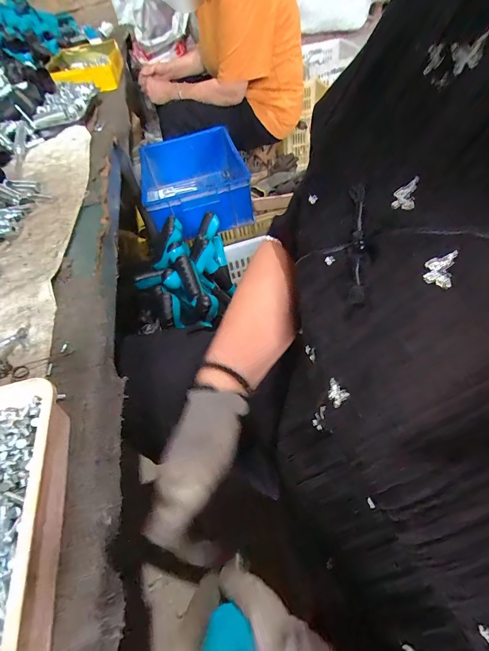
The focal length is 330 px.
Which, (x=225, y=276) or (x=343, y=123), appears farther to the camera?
(x=225, y=276)

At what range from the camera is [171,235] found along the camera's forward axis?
29.51 inches

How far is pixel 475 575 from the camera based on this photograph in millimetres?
147

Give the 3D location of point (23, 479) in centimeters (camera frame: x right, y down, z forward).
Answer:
(-15.5, 10.8, 23.1)

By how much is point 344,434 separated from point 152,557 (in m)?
0.704

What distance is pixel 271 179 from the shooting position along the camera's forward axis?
993 mm

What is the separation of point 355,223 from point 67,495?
0.903ft

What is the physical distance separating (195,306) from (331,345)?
1.456 ft

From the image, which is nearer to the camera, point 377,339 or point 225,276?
point 377,339

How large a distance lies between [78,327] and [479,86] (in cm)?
36.5

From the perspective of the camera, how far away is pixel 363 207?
0.221 metres

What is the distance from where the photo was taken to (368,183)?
217mm

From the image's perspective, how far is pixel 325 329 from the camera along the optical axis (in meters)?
0.233

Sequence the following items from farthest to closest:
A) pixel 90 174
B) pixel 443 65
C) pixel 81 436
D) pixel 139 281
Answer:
pixel 139 281 > pixel 90 174 > pixel 81 436 > pixel 443 65

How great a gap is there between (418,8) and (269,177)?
2.776 feet

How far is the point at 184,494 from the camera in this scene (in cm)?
27.1

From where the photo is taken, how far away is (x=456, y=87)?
0.587 feet

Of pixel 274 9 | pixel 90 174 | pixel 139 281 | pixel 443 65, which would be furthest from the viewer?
pixel 274 9

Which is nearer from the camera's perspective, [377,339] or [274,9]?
[377,339]

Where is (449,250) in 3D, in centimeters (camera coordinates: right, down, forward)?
(11.0, -4.0, 17.7)

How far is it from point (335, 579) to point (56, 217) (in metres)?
0.564

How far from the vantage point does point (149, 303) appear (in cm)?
80.5

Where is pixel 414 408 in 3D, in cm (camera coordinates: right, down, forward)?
(9.4, 4.6, 18.2)
